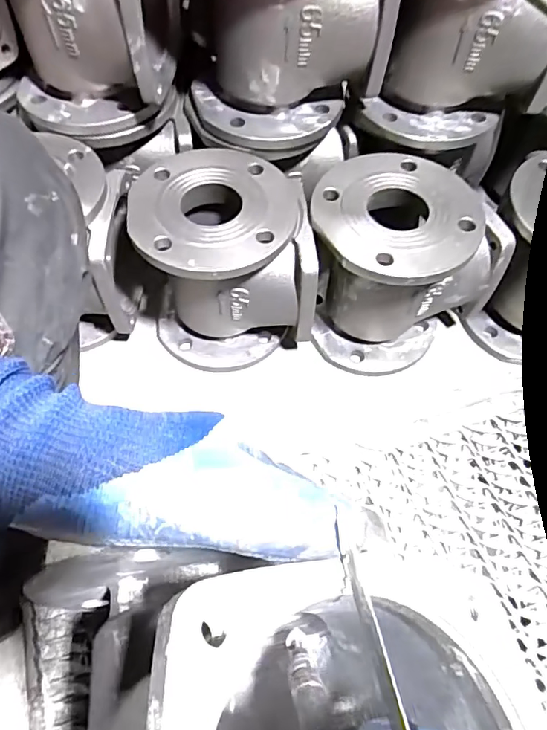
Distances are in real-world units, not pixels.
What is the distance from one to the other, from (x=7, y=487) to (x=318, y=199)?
0.462 meters

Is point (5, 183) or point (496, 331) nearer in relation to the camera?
point (5, 183)

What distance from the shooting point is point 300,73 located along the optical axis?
0.557 metres

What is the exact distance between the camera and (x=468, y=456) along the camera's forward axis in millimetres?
413

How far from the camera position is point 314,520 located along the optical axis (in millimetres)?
194

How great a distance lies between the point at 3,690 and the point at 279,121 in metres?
0.642

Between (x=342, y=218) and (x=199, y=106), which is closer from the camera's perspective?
(x=342, y=218)

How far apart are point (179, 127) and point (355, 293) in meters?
0.321

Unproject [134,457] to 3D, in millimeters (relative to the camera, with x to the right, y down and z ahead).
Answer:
(-48, 32, 185)

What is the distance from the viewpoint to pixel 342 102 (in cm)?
62.1

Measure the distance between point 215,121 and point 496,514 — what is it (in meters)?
0.500

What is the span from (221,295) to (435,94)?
0.318m

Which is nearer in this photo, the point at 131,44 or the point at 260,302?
the point at 131,44

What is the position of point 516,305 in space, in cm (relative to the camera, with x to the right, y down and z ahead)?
(30.5, -7.5, 67.0)

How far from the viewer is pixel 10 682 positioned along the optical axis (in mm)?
500

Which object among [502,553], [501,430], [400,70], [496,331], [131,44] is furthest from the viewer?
[496,331]

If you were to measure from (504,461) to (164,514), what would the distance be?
318mm

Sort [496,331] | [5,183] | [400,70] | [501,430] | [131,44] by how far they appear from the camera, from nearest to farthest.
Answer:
[5,183] < [501,430] < [131,44] < [400,70] < [496,331]

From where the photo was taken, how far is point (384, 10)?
51.5cm

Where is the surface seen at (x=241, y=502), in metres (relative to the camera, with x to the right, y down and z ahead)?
(-0.011, 0.048, 0.187)

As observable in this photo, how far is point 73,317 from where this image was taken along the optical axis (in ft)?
0.990

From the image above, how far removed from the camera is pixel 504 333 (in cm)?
69.1

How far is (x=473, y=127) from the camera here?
0.591 m
